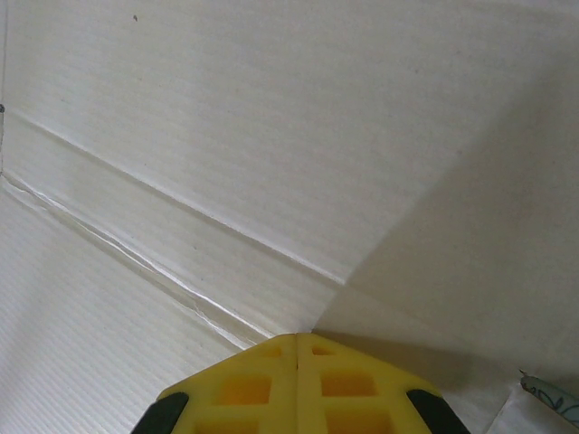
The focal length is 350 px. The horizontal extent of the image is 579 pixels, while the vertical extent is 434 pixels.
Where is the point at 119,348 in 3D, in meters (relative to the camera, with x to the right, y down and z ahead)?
(-0.063, 0.048, 0.128)

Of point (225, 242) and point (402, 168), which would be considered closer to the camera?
point (402, 168)

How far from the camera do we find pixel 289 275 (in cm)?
9.4

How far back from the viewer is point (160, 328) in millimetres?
117

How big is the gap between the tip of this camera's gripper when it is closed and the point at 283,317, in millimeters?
9

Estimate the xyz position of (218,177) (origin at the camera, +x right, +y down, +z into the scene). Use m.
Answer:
(-0.021, -0.011, 0.100)

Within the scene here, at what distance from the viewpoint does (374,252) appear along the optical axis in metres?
0.083

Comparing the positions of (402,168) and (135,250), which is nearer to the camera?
(402,168)

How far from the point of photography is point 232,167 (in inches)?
3.84

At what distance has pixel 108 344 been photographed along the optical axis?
131 millimetres

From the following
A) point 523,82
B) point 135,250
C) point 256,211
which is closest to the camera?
point 523,82

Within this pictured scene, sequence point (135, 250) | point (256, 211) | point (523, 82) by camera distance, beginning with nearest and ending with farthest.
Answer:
1. point (523, 82)
2. point (256, 211)
3. point (135, 250)

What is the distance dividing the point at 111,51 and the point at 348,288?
0.105 metres

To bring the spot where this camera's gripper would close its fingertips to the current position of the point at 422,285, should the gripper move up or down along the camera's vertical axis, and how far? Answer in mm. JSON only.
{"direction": "up", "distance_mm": 20}

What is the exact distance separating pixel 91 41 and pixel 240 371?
116mm

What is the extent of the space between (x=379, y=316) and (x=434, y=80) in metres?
0.054

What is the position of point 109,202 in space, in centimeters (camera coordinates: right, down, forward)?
(-6.3, -0.5, 12.1)

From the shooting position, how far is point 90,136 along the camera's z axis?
122 millimetres

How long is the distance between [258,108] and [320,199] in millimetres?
29

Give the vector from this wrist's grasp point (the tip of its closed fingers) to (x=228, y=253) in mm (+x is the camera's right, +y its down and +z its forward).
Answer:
(-19, -25, 8)

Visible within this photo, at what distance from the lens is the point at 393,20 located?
75mm

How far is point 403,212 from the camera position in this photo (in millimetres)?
79

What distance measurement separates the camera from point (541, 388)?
7.0 cm

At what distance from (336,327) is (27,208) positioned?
0.136 metres

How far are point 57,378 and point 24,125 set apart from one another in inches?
4.18

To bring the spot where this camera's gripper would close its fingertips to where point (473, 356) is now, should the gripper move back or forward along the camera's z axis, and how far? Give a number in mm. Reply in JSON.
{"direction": "back", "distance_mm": 17}
